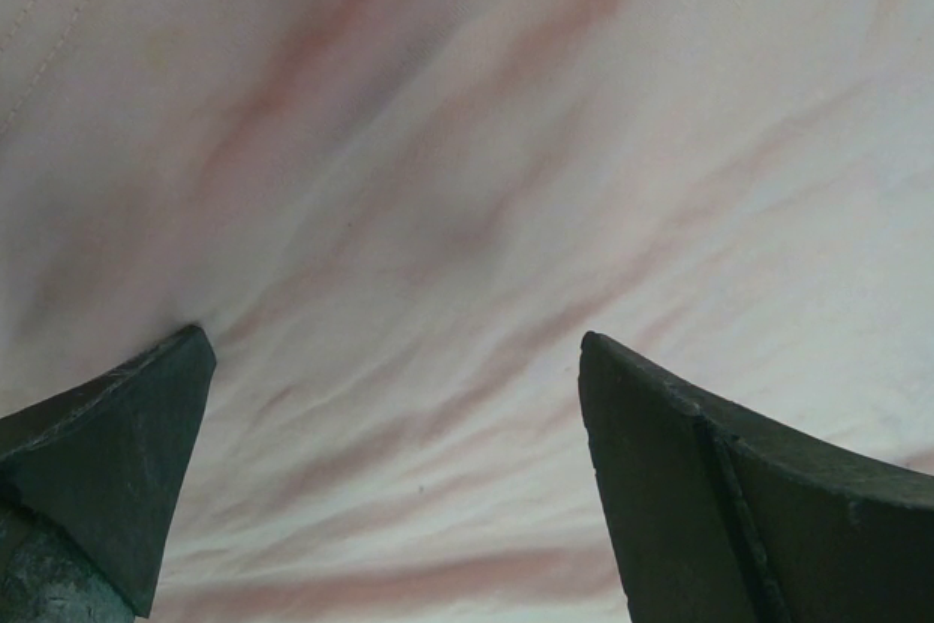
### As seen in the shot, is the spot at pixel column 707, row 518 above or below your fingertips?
Below.

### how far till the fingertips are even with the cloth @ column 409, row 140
3.6cm.

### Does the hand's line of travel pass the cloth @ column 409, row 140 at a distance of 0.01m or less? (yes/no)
No.

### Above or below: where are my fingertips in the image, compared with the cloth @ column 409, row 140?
Below.

